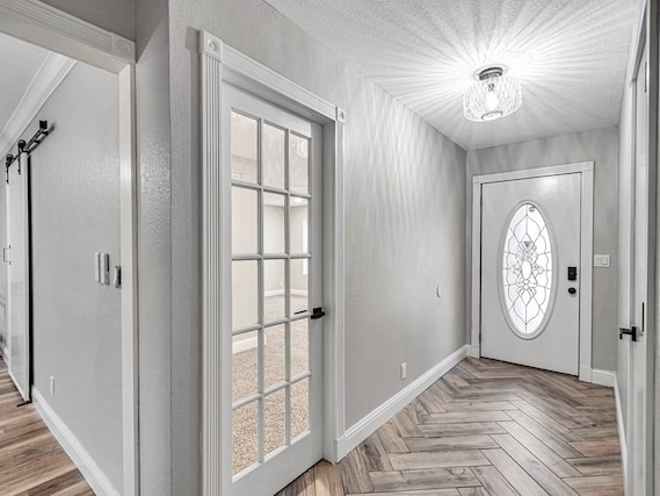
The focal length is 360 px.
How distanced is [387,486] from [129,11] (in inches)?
101

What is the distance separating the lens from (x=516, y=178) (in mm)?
3804

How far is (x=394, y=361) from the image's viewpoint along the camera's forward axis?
2753 mm

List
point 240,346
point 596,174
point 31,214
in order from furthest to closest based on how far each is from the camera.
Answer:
point 596,174, point 31,214, point 240,346

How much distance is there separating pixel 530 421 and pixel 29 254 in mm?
4011

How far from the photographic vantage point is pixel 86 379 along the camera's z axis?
2.02 metres

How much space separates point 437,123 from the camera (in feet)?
10.8

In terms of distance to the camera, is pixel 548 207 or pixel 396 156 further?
pixel 548 207

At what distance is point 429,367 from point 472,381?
468 mm

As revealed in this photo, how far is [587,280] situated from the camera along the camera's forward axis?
344 cm

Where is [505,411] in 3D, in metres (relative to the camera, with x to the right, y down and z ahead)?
(1.36, 1.27, 2.78)

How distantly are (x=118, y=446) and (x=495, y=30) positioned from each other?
2.83 metres

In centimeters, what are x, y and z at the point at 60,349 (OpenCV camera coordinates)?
(-176, 66, 234)

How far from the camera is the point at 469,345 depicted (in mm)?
4124

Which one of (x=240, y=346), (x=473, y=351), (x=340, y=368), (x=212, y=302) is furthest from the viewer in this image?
(x=473, y=351)

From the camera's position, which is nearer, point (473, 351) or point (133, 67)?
point (133, 67)

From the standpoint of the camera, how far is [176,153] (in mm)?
1328

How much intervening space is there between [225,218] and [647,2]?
1.71 metres

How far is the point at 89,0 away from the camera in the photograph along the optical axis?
1.33 meters

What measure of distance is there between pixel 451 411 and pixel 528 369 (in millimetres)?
1416

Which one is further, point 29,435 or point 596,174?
point 596,174

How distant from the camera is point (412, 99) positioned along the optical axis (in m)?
2.76

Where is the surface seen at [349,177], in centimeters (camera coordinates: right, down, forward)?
(12, -45, 227)
